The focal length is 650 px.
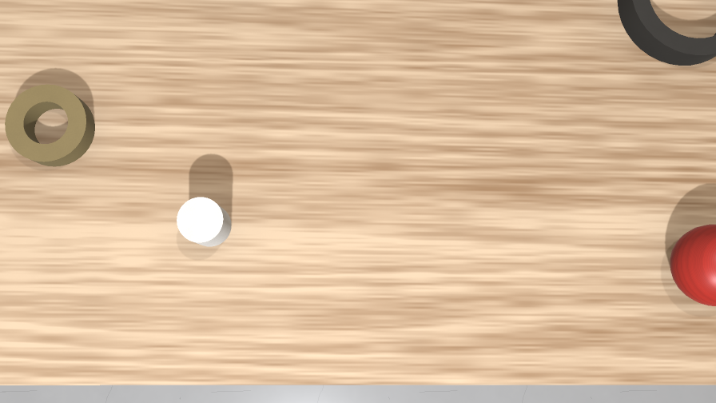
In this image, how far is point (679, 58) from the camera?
520 mm

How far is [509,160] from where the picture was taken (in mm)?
514

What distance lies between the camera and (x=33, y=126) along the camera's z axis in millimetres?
495

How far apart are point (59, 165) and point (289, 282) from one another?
0.20 metres

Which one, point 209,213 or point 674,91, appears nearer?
point 209,213

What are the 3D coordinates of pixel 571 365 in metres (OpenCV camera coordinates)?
(0.163, 0.125, 0.495)

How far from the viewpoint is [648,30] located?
0.51 m

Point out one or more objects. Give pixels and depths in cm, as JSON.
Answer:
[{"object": "cylinder", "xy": [204, 221], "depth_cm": 45.2}]

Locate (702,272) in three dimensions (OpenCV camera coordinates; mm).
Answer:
(244, 50, 462)

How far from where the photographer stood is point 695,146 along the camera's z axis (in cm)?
52.4

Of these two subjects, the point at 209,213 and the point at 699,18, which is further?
the point at 699,18

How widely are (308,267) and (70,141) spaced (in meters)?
0.20

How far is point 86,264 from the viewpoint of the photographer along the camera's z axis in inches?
19.11

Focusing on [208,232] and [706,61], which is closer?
[208,232]

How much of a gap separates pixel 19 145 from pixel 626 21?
0.48m

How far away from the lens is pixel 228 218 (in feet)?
1.57

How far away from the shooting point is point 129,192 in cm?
49.4

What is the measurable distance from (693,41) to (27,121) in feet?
1.69
